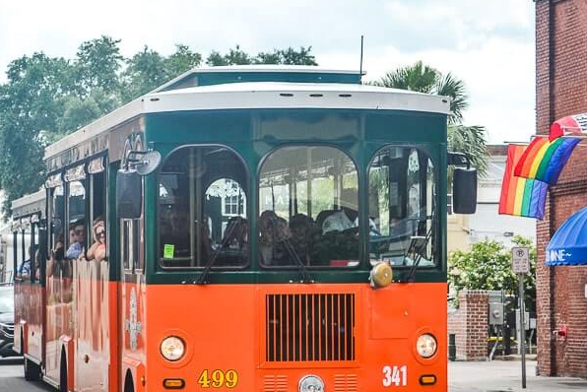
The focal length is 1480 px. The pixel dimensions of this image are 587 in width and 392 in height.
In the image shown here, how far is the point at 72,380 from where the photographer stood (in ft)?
56.9

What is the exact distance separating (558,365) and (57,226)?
14.7 m

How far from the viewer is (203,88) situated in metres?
12.9

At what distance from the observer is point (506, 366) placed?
35.3 m

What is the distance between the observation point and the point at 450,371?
108ft

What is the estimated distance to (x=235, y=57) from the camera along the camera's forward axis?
6448 cm

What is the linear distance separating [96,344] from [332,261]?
394 cm

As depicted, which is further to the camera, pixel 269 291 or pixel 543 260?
pixel 543 260

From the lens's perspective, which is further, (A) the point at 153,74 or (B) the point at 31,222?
(A) the point at 153,74

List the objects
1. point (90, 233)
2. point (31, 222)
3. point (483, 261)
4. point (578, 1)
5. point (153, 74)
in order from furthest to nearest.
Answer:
point (153, 74), point (483, 261), point (578, 1), point (31, 222), point (90, 233)

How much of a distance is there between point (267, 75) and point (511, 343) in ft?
89.3

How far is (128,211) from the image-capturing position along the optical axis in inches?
482

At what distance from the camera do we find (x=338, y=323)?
12333 mm

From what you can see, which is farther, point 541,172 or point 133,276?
point 541,172

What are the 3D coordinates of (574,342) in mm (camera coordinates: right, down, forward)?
(5665, 2947, 29963)

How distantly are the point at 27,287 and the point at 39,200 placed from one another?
2.55 m

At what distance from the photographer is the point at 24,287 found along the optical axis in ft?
83.7

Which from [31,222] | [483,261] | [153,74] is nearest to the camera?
[31,222]

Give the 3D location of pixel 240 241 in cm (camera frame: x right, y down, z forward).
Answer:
(-44, 38, 1237)

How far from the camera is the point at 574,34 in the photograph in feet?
98.8

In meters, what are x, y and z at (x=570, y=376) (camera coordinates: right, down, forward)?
(5.61, 3.66, 30.12)

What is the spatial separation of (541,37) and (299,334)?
20.2 m

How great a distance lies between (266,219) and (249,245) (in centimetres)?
27
